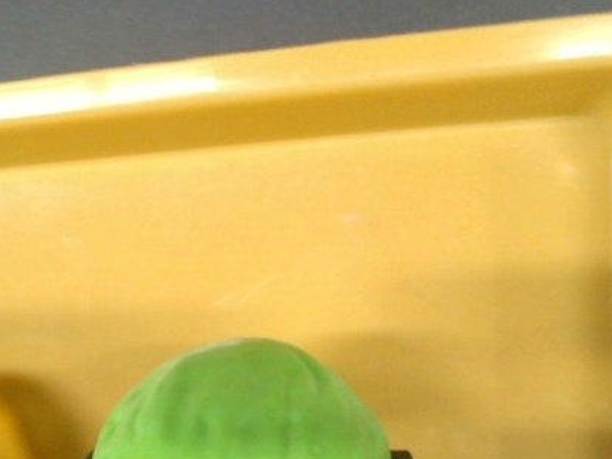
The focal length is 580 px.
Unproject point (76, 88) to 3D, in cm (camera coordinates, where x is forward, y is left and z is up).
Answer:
(18.0, 7.2, 4.4)

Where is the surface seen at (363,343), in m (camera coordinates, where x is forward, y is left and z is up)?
(0.202, -0.020, -0.041)

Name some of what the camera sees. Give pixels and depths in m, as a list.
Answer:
- tray (244, 85): 0.176 m

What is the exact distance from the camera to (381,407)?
0.203 metres

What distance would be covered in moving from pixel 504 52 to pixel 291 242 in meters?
0.088

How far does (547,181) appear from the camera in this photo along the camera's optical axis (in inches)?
7.72

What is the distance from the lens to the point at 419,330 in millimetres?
201

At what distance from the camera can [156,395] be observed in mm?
115

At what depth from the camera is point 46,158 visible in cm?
20.4

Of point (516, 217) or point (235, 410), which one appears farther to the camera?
point (516, 217)

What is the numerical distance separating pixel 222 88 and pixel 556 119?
0.357ft

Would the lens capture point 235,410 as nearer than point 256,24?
Yes

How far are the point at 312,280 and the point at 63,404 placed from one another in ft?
0.354

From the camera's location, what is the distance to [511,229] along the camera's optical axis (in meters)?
0.198

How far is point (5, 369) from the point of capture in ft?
0.696

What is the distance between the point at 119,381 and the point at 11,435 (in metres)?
0.041

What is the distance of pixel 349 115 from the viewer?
0.622 feet
